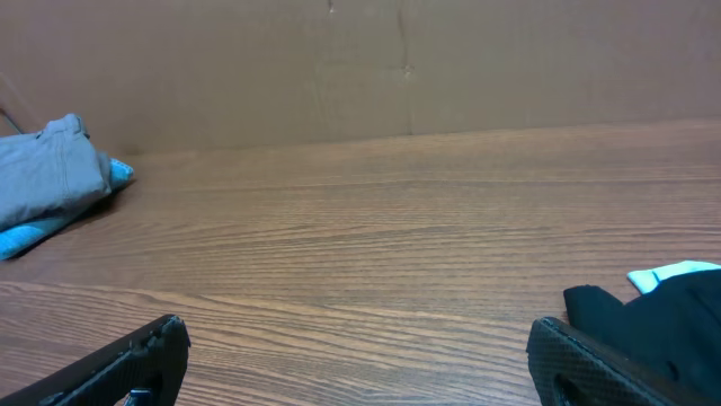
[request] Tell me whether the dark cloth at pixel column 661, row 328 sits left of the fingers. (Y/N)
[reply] N
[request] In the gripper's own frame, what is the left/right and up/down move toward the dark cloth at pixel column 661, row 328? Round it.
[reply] right 8 inches, down 4 inches
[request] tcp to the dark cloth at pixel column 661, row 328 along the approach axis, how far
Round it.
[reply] approx. 5 inches
